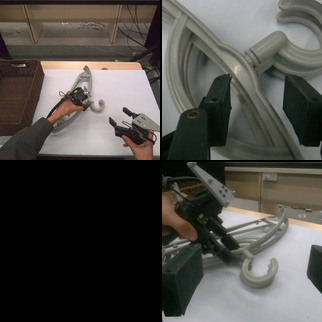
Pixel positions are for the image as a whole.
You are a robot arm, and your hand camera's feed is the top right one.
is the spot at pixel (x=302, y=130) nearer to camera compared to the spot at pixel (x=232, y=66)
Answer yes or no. yes
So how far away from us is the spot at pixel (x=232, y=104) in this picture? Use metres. The spot at pixel (x=232, y=104) has a depth from the camera of 0.131 m.
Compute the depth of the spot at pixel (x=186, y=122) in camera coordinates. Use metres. The estimated depth of the spot at pixel (x=186, y=122) from the camera is 0.063 m.
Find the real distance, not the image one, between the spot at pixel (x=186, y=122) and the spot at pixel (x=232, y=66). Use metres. The spot at pixel (x=186, y=122) and the spot at pixel (x=232, y=66) are 0.050 m apart.
